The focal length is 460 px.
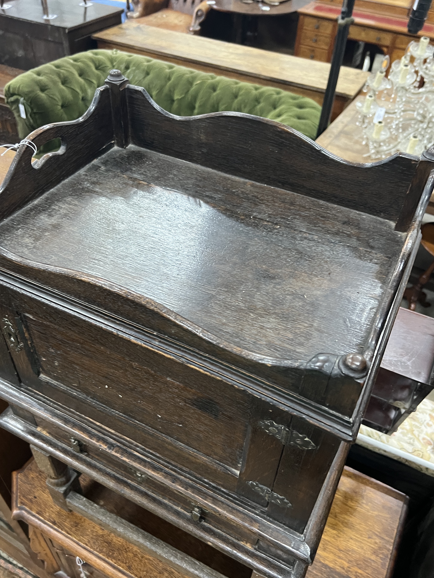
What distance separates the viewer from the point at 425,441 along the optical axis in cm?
117

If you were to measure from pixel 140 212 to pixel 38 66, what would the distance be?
2521 millimetres

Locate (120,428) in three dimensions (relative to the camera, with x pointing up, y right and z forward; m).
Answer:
(-0.23, -0.16, 0.74)

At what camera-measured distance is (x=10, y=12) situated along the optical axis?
2786mm

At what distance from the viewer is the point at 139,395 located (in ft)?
2.16

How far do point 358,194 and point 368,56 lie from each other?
10.2ft

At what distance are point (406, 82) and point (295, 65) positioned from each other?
0.95 m

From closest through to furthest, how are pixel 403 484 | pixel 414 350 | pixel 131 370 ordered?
pixel 131 370 < pixel 414 350 < pixel 403 484

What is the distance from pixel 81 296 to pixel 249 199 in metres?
0.37

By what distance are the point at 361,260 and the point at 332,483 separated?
37 centimetres

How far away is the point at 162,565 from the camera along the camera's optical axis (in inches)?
41.2

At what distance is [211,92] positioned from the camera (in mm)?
2085

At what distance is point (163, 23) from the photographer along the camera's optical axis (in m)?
3.99

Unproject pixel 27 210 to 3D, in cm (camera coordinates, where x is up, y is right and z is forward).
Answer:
(13, -31, 75)

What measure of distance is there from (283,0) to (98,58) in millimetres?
2631

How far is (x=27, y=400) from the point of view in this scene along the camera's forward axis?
815 millimetres

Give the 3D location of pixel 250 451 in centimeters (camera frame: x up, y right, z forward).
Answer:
(-21, 4, 59)

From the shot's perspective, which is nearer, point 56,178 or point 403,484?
point 56,178

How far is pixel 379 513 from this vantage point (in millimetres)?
1064

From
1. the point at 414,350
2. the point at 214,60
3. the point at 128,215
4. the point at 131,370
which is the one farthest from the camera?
the point at 214,60

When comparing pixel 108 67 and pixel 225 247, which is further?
pixel 108 67

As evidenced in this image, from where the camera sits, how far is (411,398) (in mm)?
902

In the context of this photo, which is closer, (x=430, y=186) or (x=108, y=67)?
(x=430, y=186)
